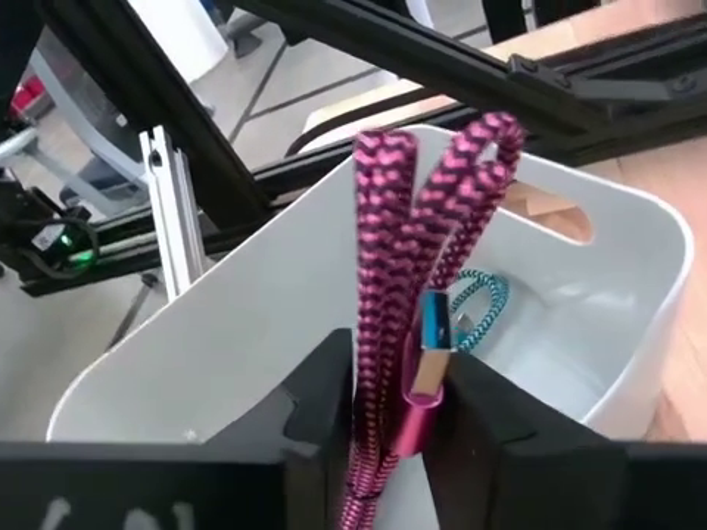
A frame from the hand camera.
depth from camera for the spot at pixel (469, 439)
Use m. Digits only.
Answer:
0.066
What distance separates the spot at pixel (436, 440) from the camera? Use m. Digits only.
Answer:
0.080
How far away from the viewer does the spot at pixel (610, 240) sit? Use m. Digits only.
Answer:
0.150
